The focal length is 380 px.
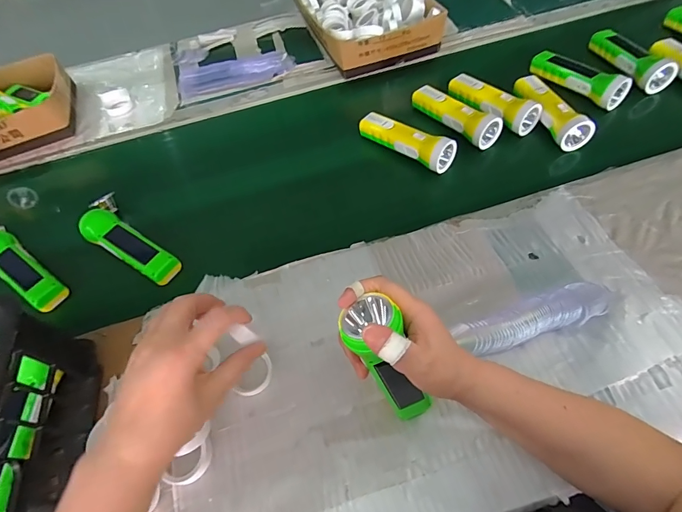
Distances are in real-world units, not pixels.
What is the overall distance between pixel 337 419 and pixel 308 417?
0.032 m

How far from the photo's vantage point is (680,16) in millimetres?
597

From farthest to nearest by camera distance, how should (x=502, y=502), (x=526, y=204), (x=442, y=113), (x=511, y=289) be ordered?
1. (x=442, y=113)
2. (x=526, y=204)
3. (x=511, y=289)
4. (x=502, y=502)

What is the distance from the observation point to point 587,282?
444mm

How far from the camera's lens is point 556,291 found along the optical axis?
1.489ft

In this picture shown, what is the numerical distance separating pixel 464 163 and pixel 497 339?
0.998ft

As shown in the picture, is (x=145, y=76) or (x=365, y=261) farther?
(x=145, y=76)

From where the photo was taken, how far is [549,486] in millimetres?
354

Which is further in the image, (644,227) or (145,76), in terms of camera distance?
(145,76)

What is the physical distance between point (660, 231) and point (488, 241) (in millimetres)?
215

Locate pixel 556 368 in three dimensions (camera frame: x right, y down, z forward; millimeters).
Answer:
(238, 123, 413)

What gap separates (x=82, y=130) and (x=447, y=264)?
2.219ft

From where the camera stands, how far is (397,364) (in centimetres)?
28.4

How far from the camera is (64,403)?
43.3cm

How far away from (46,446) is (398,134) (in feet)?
1.902

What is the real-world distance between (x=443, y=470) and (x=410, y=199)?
385 millimetres

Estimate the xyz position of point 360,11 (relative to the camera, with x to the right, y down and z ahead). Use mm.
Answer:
(38, -462, 724)

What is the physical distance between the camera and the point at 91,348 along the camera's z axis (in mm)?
473

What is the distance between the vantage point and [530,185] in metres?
0.612

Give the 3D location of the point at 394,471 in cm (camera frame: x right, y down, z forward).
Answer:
(5.4, 21.2, 37.6)

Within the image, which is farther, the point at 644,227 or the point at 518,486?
the point at 644,227

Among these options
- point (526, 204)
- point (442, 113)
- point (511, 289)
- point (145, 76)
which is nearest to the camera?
point (511, 289)

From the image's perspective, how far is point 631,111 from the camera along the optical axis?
0.613 meters
